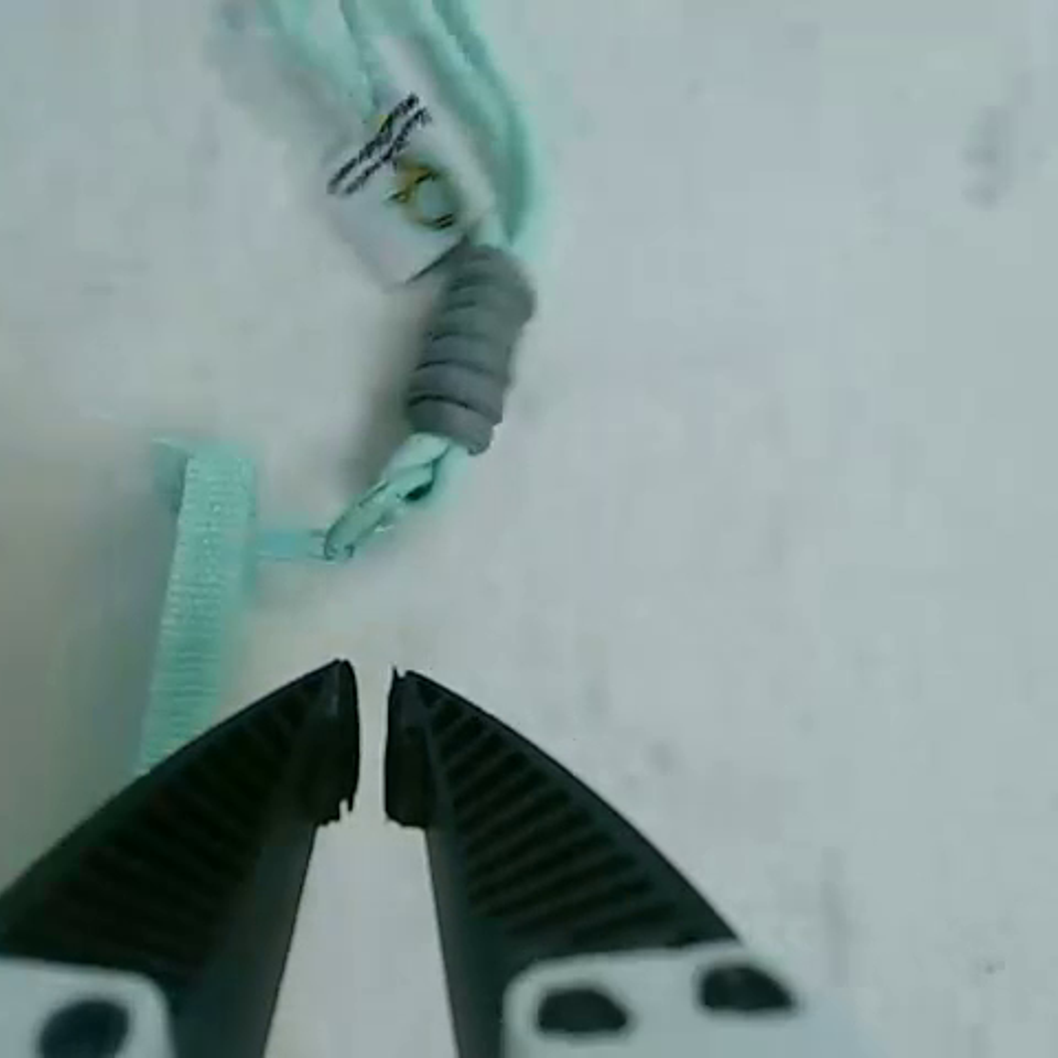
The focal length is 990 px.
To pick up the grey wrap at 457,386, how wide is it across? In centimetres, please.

Approximately 1.8 centimetres.

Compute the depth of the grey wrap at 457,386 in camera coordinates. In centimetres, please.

Looks like 19.6 centimetres.

